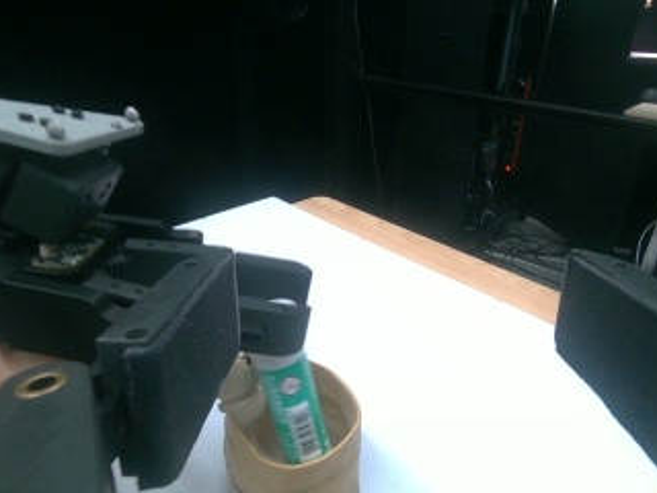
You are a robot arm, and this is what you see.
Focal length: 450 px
From the viewpoint of this photo, pixel (35, 29) is 101.7 centimetres away.
Given pixel (635, 177) and pixel (265, 311), the farther one from the lens is pixel (635, 177).
Measured in 3D, the distance from pixel (87, 52) to pixel (534, 218) is 183.7 centimetres.
By my estimate, pixel (87, 52) is 109.2 centimetres from the camera.
Comparing how far pixel (534, 218) and pixel (627, 440) are from the camera, the nearer is pixel (627, 440).
The range from the camera to pixel (487, 157) is 189.0 centimetres.
